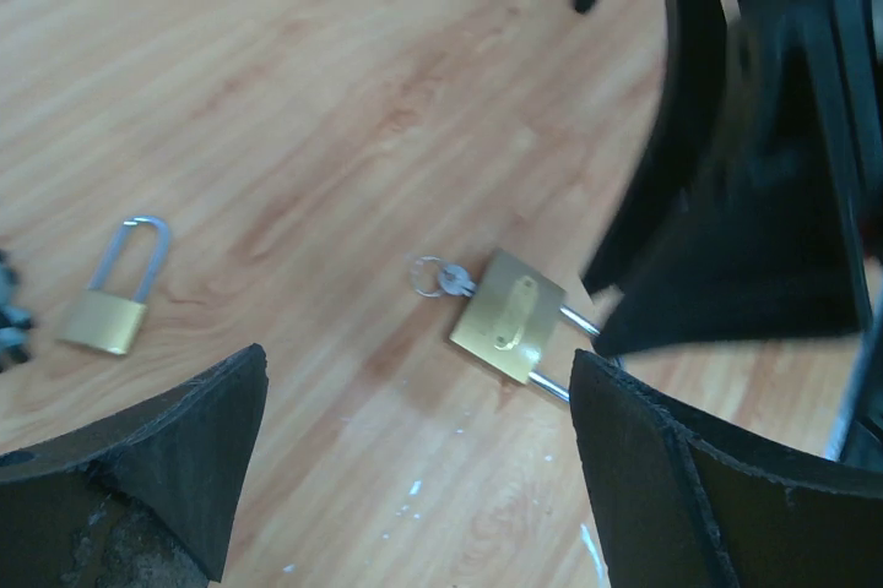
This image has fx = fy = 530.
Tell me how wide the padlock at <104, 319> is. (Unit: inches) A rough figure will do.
1in
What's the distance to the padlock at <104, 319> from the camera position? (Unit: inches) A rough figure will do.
10in
